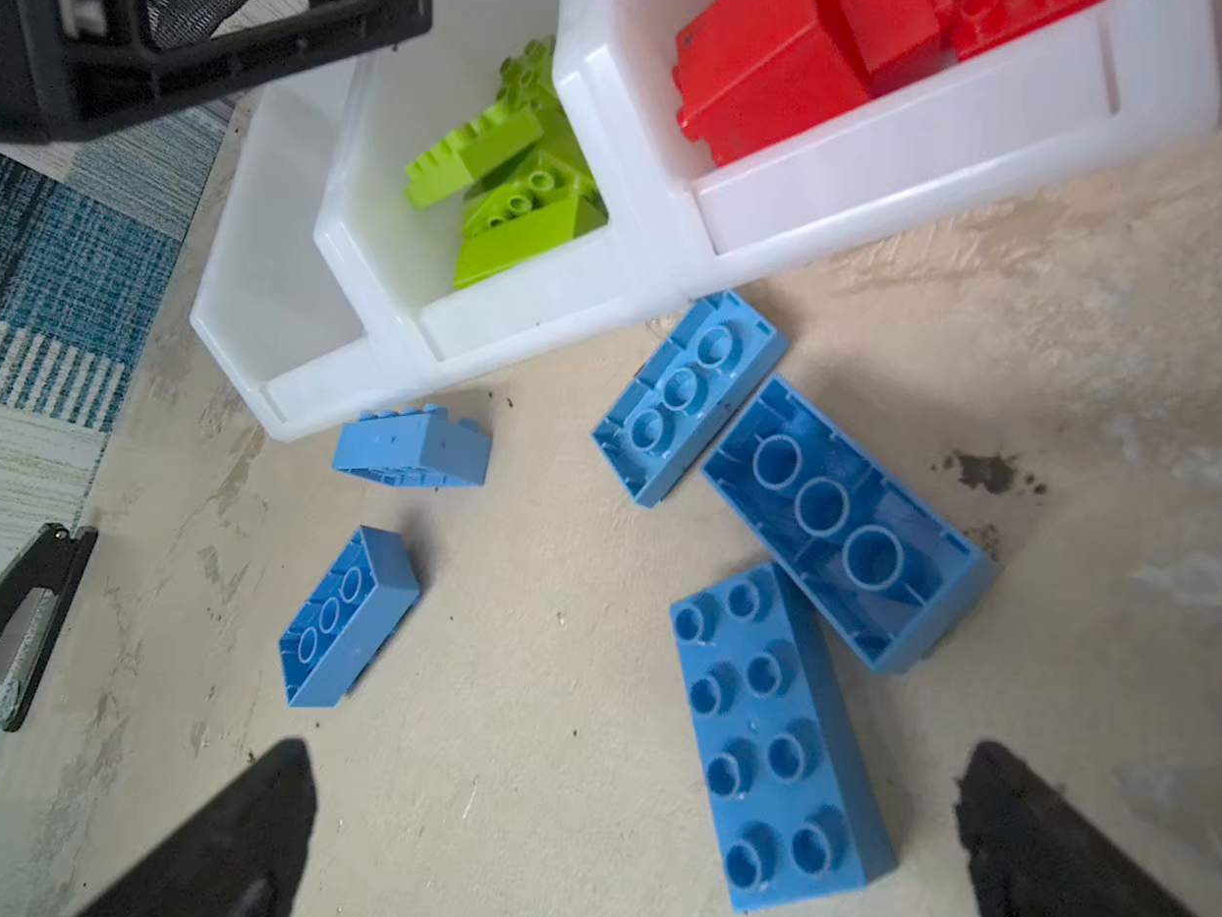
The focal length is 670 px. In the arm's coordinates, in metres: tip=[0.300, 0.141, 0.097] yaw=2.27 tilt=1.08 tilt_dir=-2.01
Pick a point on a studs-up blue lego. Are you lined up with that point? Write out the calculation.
Studs-up blue lego: pixel (780, 732)
Going straight down, the gripper lands at: (818, 772)
Error right in the picture ≈ -0.006 m
Error up in the picture ≈ 0.007 m
Picture right, in the arm's axes = (cos(yaw), sin(yaw)) = (cos(2.27), sin(2.27)) = (-0.644, 0.765)
Picture up, in the arm's axes = (-sin(yaw), cos(yaw)) = (-0.765, -0.644)
Move = error right × picture right + error up × picture up = -0.006 × (-0.644, 0.765) + 0.007 × (-0.765, -0.644) = (-0.001, -0.009) m
New position = tip + move = (0.300, 0.141) + (-0.001, -0.009) = (0.299, 0.132) m
Length of the move = √((-0.001)² + (-0.009)²) = 0.009 m
Lined up (within 0.02 m)? 0.009 < 0.02, so yes
